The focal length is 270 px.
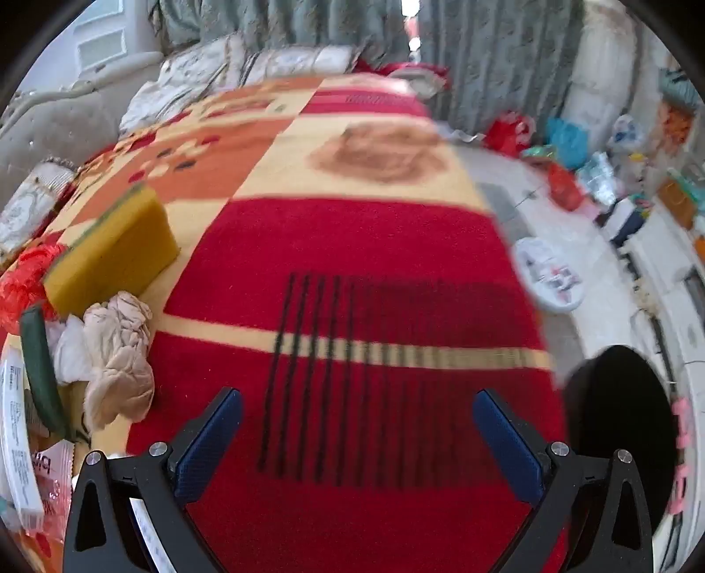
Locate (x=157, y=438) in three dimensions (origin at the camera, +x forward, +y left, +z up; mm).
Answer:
(100, 99, -63)

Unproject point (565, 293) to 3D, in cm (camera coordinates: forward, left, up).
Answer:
(57.9, -57.7, 5.4)

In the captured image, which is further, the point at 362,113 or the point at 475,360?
the point at 362,113

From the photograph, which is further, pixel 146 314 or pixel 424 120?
pixel 424 120

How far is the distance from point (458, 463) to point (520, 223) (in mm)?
1243

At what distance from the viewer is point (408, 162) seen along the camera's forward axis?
0.803ft

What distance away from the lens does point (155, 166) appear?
0.902ft

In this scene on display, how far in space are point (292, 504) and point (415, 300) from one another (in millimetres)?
121

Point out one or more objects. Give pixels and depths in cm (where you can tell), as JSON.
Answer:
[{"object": "red bag", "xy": [22, 282]}, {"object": "blanket", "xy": [352, 247], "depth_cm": 17.2}, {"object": "yellow sponge", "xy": [110, 251]}, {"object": "white basin", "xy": [551, 277], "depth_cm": 60.7}]

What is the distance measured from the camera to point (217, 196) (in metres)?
0.211

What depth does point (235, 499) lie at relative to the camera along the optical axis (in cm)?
9.0

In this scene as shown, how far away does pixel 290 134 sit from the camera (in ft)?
0.961

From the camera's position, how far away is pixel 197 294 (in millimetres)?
148

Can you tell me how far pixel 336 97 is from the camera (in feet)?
1.403

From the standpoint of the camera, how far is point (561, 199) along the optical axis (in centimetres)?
114.3

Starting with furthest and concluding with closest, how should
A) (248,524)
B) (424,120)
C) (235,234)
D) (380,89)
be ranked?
(380,89) > (424,120) > (235,234) > (248,524)

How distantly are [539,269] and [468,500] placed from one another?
0.735 m

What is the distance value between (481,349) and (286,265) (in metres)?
0.124
